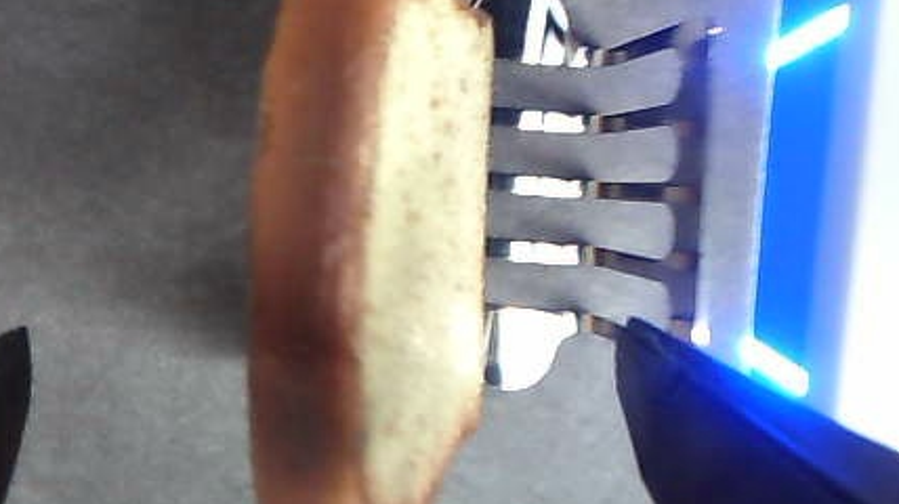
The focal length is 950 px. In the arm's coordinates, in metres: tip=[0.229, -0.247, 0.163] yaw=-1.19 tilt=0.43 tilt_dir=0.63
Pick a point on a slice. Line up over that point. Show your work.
Slice: at (362, 257)
Spot straight below the gripper: (389, 294)
Offset right in the picture: about 0.002 m
Offset up in the picture: about 0.016 m
Picture right, in the arm's axes = (cos(yaw), sin(yaw)) = (cos(-1.19), sin(-1.19)) = (0.372, -0.928)
Picture up, in the arm's axes = (-sin(yaw), cos(yaw)) = (0.928, 0.372)
Move = offset right * picture right + offset up * picture up = 0.002 * (0.372, -0.928) + 0.016 * (0.928, 0.372) = (0.016, 0.004) m
Target = tip + move = (0.229, -0.247) + (0.016, 0.004) = (0.245, -0.243) m
Distance to move = sqrt(0.016^2 + 0.004^2) = 0.016 m
Lined up already (within 0.02 m)? 0.016 < 0.02, so yes
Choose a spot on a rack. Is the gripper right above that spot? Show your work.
Rack: at (603, 185)
Spot straight below the gripper: (389, 294)
Offset right in the picture: about 0.061 m
Offset up in the picture: about 0.032 m
Picture right, in the arm's axes = (cos(yaw), sin(yaw)) = (cos(-1.19), sin(-1.19)) = (0.372, -0.928)
Picture up, in the arm's axes = (-sin(yaw), cos(yaw)) = (0.928, 0.372)
Move = offset right * picture right + offset up * picture up = 0.061 * (0.372, -0.928) + 0.032 * (0.928, 0.372) = (0.052, -0.045) m
Target = tip + move = (0.229, -0.247) + (0.052, -0.045) = (0.281, -0.292) m
Distance to move = sqrt(0.052^2 + (-0.045)^2) = 0.069 m
Lined up (within 0.02 m)? 0.069 >= 0.02, so no
